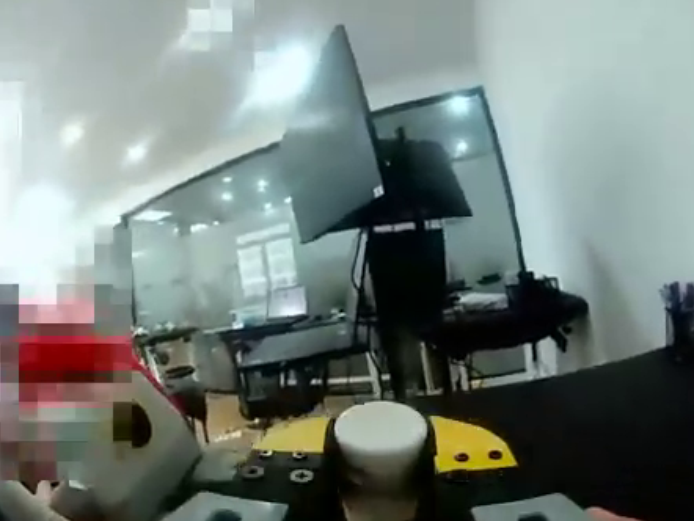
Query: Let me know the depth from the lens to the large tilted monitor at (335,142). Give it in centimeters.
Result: 66
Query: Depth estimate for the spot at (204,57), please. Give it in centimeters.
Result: 176
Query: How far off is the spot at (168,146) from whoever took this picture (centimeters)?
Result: 267
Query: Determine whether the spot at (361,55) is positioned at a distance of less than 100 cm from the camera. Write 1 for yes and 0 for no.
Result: 0
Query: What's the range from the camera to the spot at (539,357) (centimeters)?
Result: 195
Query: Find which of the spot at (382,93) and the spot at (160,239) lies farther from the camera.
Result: spot at (160,239)
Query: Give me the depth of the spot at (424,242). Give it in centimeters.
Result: 109
